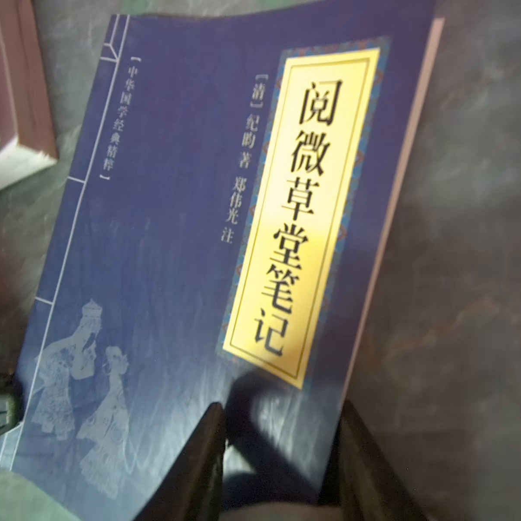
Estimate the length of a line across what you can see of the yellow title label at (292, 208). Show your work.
Real size ≈ 2.8 cm
Edges: (257, 200), (341, 219)
Apparent size = sqrt((341 - 257)^2 + (219 - 200)^2) = 86 px
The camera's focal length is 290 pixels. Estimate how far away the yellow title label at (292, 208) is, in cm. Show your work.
Distance = focal length * real size / apparent size = 290 * 2.8 / 86 = 9.4 cm
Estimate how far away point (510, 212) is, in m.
0.090
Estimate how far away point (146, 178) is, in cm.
11.3
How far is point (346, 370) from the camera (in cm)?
8.2
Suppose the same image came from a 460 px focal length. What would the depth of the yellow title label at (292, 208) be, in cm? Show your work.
Distance = focal length * real size / apparent size = 460 * 2.8 / 86 = 15.0 cm
